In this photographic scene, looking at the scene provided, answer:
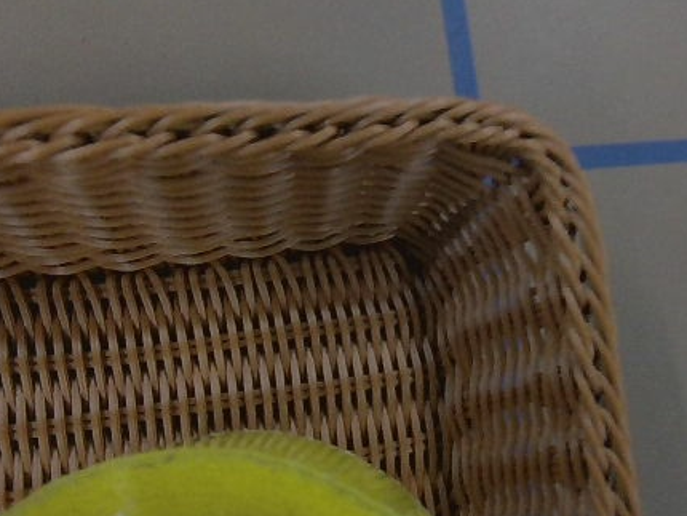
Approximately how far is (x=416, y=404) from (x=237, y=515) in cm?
14.3

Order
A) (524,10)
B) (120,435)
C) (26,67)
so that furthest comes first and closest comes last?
(524,10) > (26,67) > (120,435)

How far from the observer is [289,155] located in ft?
0.669

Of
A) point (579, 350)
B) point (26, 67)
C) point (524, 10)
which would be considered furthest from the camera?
point (524, 10)

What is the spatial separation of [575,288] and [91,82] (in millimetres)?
174

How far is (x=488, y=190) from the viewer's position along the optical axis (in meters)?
0.226

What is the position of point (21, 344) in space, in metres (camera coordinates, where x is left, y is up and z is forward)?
(0.100, -0.027, 0.239)

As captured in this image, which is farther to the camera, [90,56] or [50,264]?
[90,56]

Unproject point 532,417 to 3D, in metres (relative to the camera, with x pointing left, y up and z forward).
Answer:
(-0.057, -0.048, 0.216)

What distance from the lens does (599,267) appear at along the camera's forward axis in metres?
0.206

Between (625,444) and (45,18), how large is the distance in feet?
0.758

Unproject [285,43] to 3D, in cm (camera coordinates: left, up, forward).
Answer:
(2.0, 7.6, 27.0)

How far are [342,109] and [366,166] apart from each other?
0.021 metres

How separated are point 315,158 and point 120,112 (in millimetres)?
51

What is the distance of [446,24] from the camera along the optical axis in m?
0.278

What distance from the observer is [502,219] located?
224 millimetres

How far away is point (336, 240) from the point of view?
253 millimetres

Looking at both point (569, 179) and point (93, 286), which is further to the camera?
point (93, 286)

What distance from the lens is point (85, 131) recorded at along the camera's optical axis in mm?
192

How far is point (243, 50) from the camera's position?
26.8 centimetres

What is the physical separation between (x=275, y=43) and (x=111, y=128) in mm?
95

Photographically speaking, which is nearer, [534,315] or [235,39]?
[534,315]

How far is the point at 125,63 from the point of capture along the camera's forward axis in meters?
0.263
